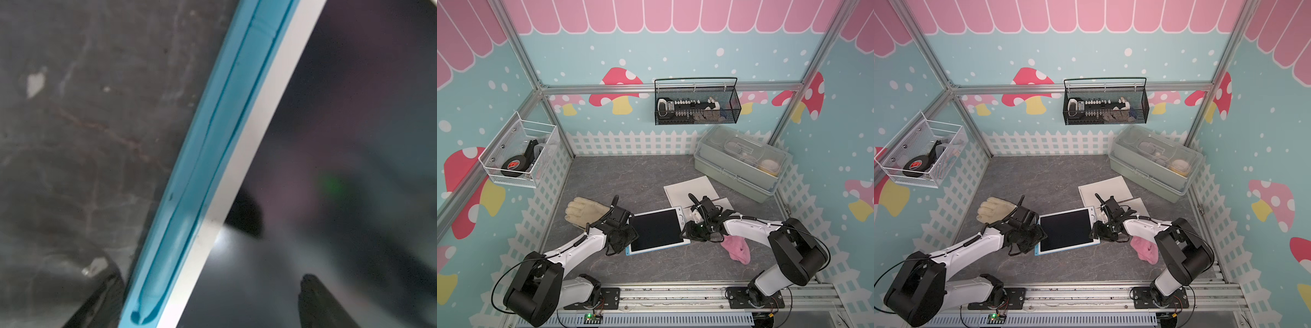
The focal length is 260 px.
<question>Is the tablet at x=397, y=122 positioned to the left or right of the gripper in this frame?</question>
<answer>right</answer>
<question>What's the hand-relative offset to the slotted stylus at x=224, y=121 in cm?</question>
<answer>right 0.5, up 5.7 and forward 1.8</answer>
<question>please estimate depth for the tablet at x=397, y=122
[cm] Digits only.</question>
<answer>10.5</answer>
<question>Using the camera on the wrist, should the hand be nudged up or down to point right at the tablet at x=397, y=122?</question>
<answer>up</answer>
